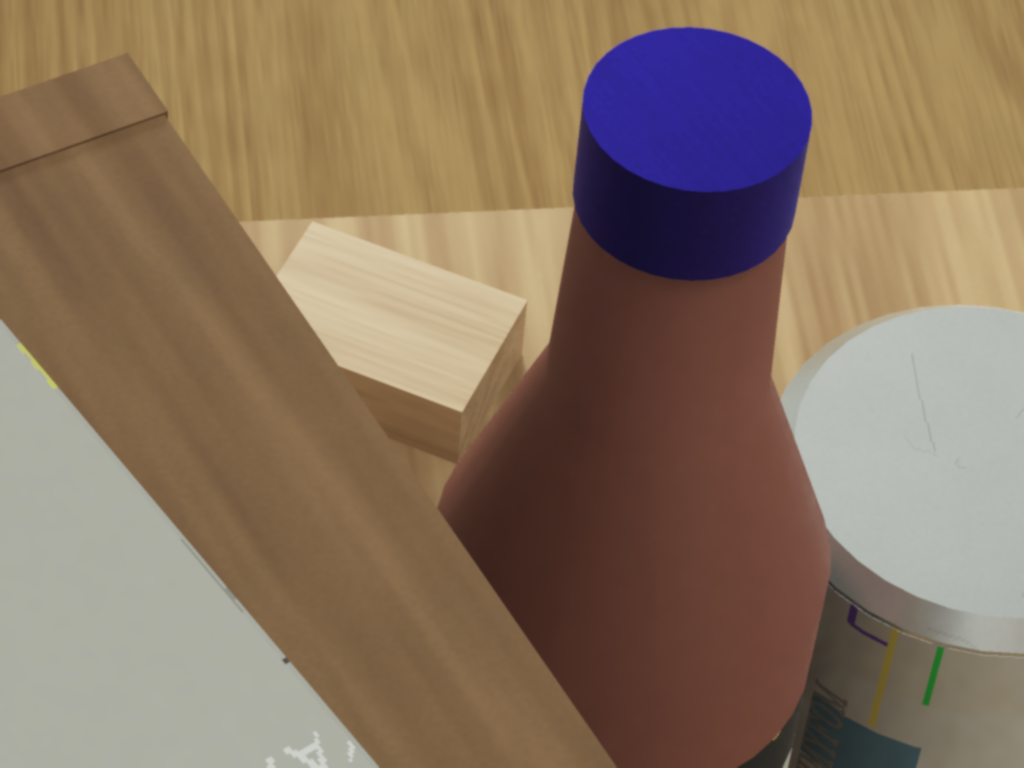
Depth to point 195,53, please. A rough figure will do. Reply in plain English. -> The camera is 169 cm from point 195,53.
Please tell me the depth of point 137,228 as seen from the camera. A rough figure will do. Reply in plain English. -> I'd estimate 44 cm.
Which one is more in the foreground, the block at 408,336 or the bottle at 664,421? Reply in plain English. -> The nearer one is the bottle.
